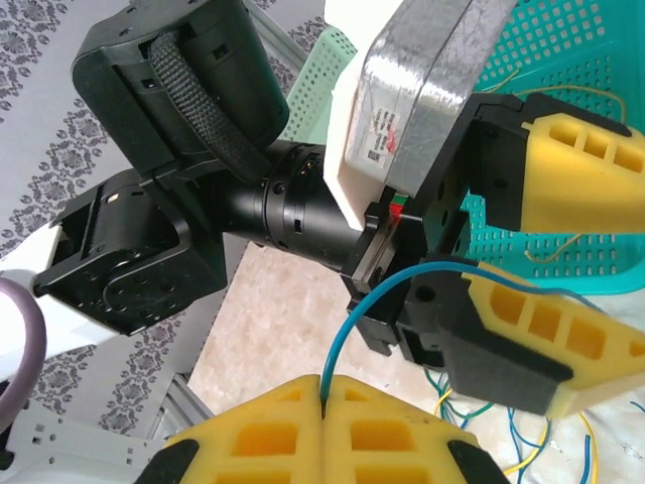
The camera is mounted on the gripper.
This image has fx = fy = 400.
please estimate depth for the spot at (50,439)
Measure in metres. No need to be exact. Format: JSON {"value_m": 0.35}
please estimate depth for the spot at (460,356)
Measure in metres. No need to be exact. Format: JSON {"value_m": 0.12}
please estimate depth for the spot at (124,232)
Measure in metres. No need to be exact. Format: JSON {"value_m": 0.18}
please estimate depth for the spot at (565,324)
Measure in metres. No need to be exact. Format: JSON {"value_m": 0.11}
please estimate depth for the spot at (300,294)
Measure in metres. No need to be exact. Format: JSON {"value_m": 0.63}
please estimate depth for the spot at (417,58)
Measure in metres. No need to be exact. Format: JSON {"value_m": 0.09}
